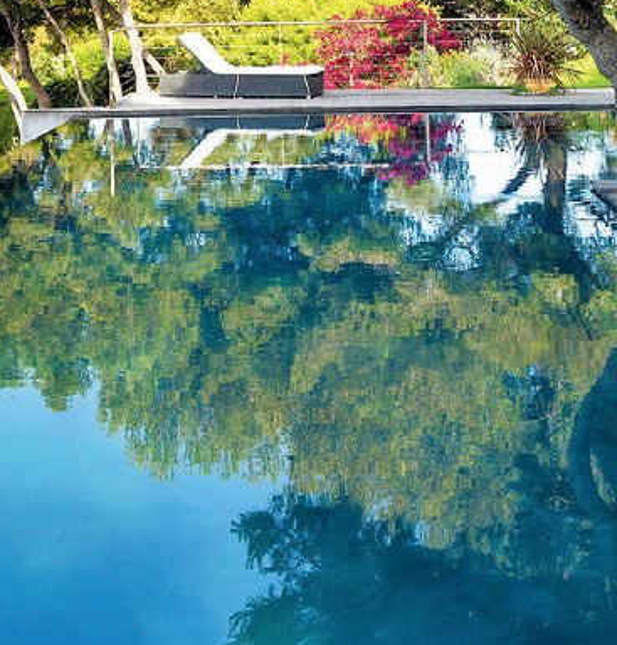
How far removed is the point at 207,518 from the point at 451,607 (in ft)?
3.57

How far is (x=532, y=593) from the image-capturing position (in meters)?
4.05

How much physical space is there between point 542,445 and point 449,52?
1573 cm

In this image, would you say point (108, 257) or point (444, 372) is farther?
point (108, 257)

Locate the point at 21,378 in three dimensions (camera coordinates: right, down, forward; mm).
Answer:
(-1484, 287, 6326)

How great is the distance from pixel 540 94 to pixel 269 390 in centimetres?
1194

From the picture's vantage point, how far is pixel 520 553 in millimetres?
4334

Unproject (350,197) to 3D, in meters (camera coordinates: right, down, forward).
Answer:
(0.37, -1.11, 10.81)

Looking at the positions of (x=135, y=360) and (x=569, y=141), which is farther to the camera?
(x=569, y=141)

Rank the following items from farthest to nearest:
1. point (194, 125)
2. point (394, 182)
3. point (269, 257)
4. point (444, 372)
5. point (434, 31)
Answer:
point (434, 31) > point (194, 125) > point (394, 182) > point (269, 257) > point (444, 372)

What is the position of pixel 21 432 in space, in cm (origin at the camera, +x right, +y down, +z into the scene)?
(-131, 49, 560)

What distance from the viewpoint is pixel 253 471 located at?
510 cm

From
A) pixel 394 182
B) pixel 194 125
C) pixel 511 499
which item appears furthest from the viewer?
pixel 194 125

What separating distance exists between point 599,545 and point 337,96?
1449cm

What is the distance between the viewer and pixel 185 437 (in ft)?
18.0

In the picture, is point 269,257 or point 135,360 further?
point 269,257

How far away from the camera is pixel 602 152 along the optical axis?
41.7 ft

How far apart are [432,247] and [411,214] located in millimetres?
1243

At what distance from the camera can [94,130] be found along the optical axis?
16.6 metres

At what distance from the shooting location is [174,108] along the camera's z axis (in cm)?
1772

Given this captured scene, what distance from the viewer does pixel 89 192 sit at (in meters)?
11.5

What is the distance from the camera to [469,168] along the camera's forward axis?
12096 millimetres

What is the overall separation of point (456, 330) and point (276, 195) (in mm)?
4365
